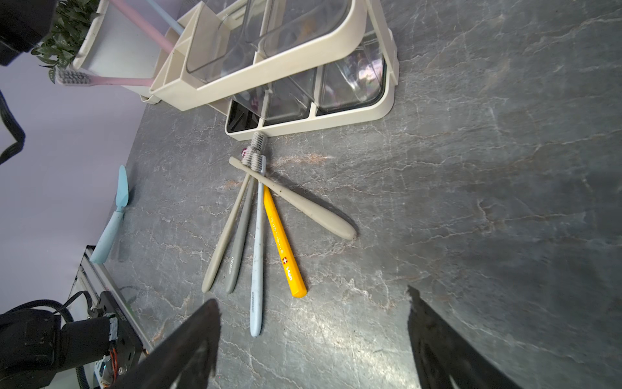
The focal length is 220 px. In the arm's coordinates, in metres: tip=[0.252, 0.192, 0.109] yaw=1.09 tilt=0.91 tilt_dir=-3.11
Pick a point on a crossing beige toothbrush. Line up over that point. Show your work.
Crossing beige toothbrush: at (325, 218)
Where the gripper would land: (379, 289)
Gap right in the picture ≈ -0.043 m
Gap up in the picture ≈ 0.056 m
Picture right, in the arm's axes = (cos(yaw), sin(yaw)) = (cos(1.09), sin(1.09)) = (0.462, 0.887)
Picture up, in the arm's axes = (-sin(yaw), cos(yaw)) = (-0.887, 0.462)
Move = gap right * picture right + gap up * picture up = -0.043 * (0.462, 0.887) + 0.056 * (-0.887, 0.462) = (-0.070, -0.012) m
Target = tip + move = (0.252, 0.192) + (-0.070, -0.012) = (0.182, 0.180) m
Length of the move = sqrt((-0.070)^2 + (-0.012)^2) = 0.071 m
Already lined up (within 0.02 m)? 0.071 >= 0.02, so no
